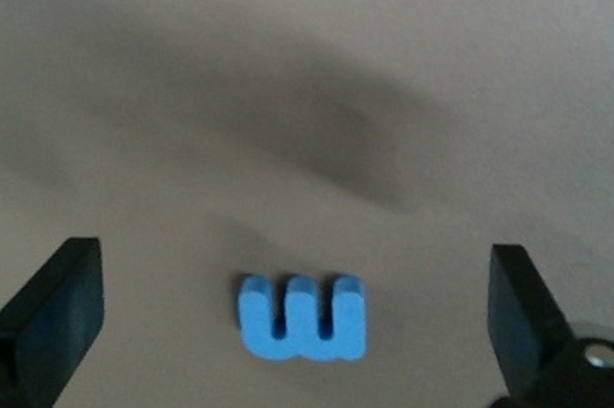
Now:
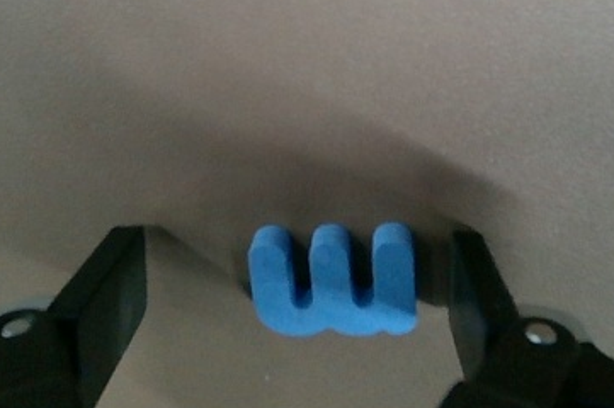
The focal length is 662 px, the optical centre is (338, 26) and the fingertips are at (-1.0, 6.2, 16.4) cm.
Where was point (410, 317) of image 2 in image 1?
[360, 346]
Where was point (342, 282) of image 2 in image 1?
[310, 322]
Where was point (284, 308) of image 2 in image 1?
[265, 339]
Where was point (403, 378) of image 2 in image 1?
[356, 391]
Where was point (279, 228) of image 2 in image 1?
[262, 278]
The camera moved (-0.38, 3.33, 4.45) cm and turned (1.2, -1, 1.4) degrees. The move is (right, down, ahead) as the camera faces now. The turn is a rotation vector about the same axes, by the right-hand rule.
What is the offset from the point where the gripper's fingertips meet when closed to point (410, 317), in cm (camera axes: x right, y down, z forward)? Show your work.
Match in image 1: (360, 346)
Lens distortion: small
With the camera's turn undone = (360, 346) rotated by (-1.2, 1, -1.4) degrees = (380, 363)
Disparity in y = 363 - 317 = 46 px
Pixels from centre = 363 - 26 = 337 px
Depth = (focal length * move down - pixels from centre * move ahead) / disparity = (662 * 3.33 - 337 * 4.45) / 46 = (2204.46 - 1499.65) / 46 = 704.81 / 46 = 15.3 cm
Right of the camera = (x - centre x) * depth / focal length = (410 - 338) * 15.3 / 662 = 1.7 cm
Down from the camera = (y - centre y) * depth / focal length = (317 - 26) * 15.3 / 662 = 6.7 cm
From the fingertips = (right, down, depth) - fingertips = (1.7, 6.7, 15.3) - (-1.0, 6.2, 16.4) = (2.7, 0.5, -1.1) cm
Between the fingers? maybe
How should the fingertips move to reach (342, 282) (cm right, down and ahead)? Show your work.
Match in image 1: (310, 322)
Lens distortion: small
With the camera's turn undone = (310, 322) rotated by (-1.2, 1, -1.4) degrees = (329, 339)
Disparity in y = 339 - 282 = 57 px
Pixels from centre = 339 - 26 = 313 px
Depth = (focal length * move down - pixels from centre * move ahead) / disparity = (662 * 3.33 - 313 * 4.45) / 57 = (2204.46 - 1392.85) / 57 = 811.61 / 57 = 14.2 cm
Right of the camera = (x - centre x) * depth / focal length = (342 - 338) * 14.2 / 662 = 0.1 cm
Down from the camera = (y - centre y) * depth / focal length = (282 - 26) * 14.2 / 662 = 5.5 cm
From the fingertips = (right, down, depth) - fingertips = (0.1, 5.5, 14.2) - (-1.0, 6.2, 16.4) = (1.1, -0.7, -2.2) cm
Between the fingers? yes
